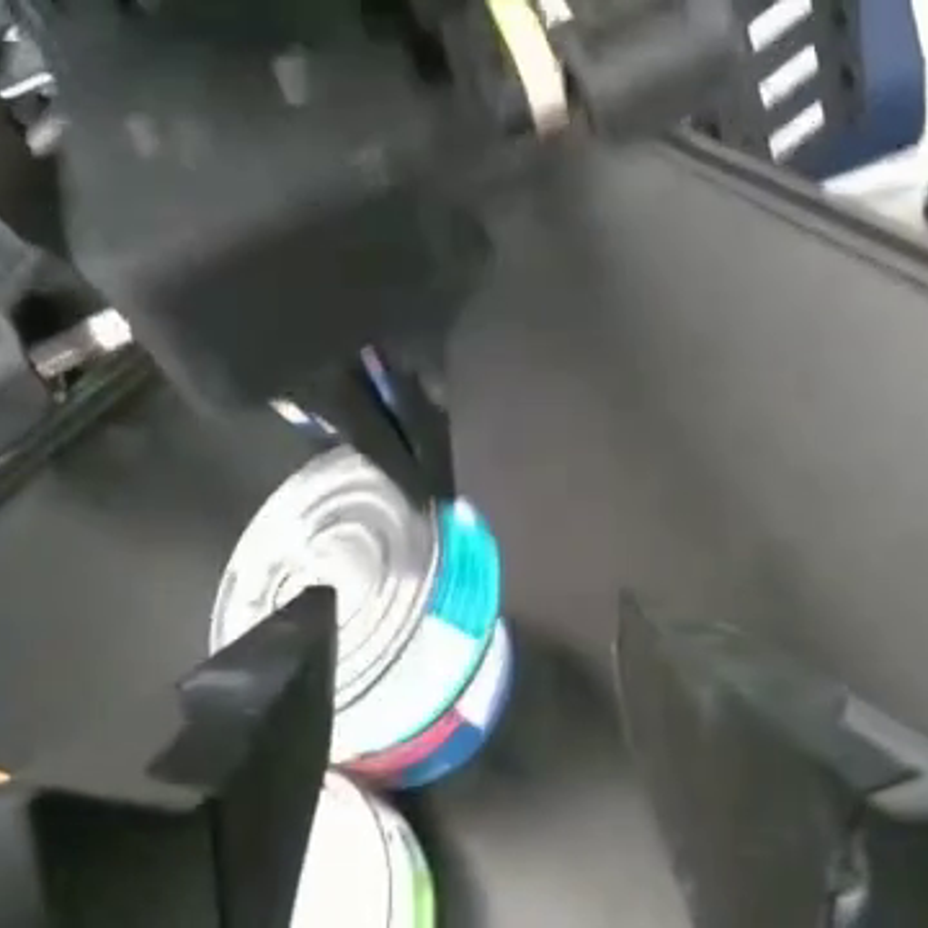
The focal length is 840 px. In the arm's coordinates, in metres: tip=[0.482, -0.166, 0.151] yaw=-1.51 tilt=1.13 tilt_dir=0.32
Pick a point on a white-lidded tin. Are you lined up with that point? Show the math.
White-lidded tin: pixel (336, 532)
Spot straight below the gripper: (743, 895)
Offset right in the picture ~ -0.076 m
Offset up in the picture ~ 0.090 m
Picture right, in the arm's axes = (cos(yaw), sin(yaw)) = (cos(-1.51), sin(-1.51)) = (0.061, -0.998)
Picture up, in the arm's axes = (-sin(yaw), cos(yaw)) = (0.998, 0.061)
Move = offset right * picture right + offset up * picture up = -0.076 * (0.061, -0.998) + 0.090 * (0.998, 0.061) = (0.085, 0.081) m
Goal = tip + move = (0.482, -0.166) + (0.085, 0.081) = (0.567, -0.085) m
Length of the move = sqrt(0.085**2 + 0.081**2) = 0.117 m
Lined up (within 0.02 m)? 0.117 >= 0.02, so no
